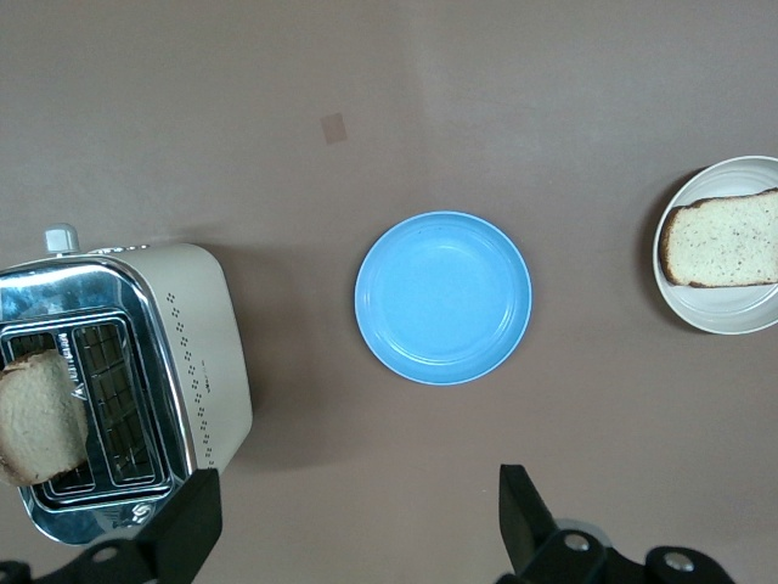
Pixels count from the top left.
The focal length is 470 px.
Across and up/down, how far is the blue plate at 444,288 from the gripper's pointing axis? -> It's 6.9 centimetres right and 3.8 centimetres up.
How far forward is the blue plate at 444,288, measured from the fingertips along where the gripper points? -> 38.5 centimetres in the pointing direction.
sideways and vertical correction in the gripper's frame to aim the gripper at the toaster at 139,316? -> It's 19.1 centimetres left and 2.8 centimetres up.
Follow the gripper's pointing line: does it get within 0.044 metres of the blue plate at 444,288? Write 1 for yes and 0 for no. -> 0
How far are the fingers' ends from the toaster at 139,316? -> 28.5 centimetres, roughly.
